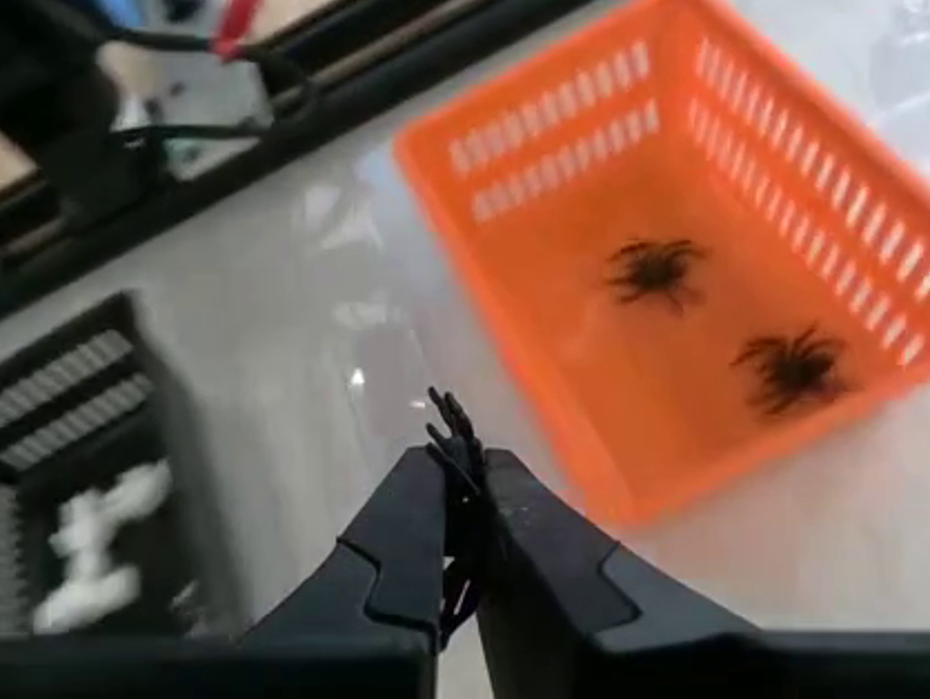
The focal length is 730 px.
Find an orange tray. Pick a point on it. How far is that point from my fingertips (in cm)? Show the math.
Where the fingertips would meet: at (471, 496), depth ≈ 10.9 cm
Orange tray: at (741, 286), depth ≈ 23.6 cm
Forward = object depth − fingertip depth = 23.6 − 10.9 = 12.7 cm
Right of the fingertips ≈ 10.1 cm
Down from the fingertips ≈ -4.7 cm
Distance = √(forward² + right² + down²) = √(12.7² + 10.1² + (-4.7)²) = 16.9 cm
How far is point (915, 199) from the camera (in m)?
0.177
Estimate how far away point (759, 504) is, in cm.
21.1
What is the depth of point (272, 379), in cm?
29.2
